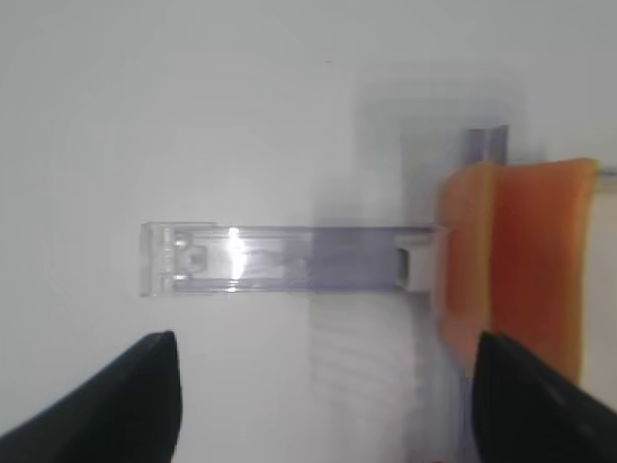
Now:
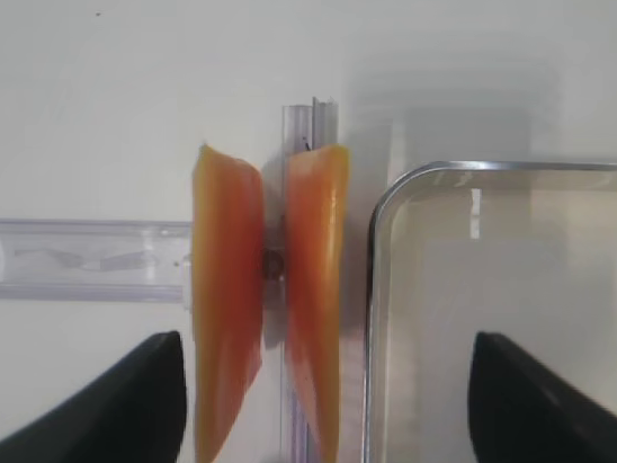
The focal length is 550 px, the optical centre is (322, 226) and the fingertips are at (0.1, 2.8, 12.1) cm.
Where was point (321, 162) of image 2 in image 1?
[565, 170]
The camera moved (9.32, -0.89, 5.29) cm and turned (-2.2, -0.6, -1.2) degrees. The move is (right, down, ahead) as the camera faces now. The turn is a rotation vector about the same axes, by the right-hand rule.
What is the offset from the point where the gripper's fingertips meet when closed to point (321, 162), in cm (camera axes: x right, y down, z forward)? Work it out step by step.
Same point in image 1: (565, 170)
Lens distortion: small
Corrected for the turn = (565, 170) rotated by (2.2, 0.6, 1.2) degrees = (574, 153)
Disparity in x = 574 - 321 = 253 px
Pixels from centre = 574 - 322 = 252 px
Depth = (focal length * move right - pixels from centre * move ahead) / disparity = (550 * 9.32 - 252 * 5.29) / 253 = (5126 - 1333.08) / 253 = 3792.92 / 253 = 15.0 cm
Right of the camera = (x - centre x) * depth / focal length = (321 - 322) * 15.0 / 550 = 0.0 cm
Down from the camera = (y - centre y) * depth / focal length = (162 - 226) * 15.0 / 550 = -1.7 cm
From the fingertips = (right, down, depth) - fingertips = (0.0, -1.7, 15.0) - (0.1, 2.8, 12.1) = (-0.1, -4.5, 2.9) cm
Between the fingers? no
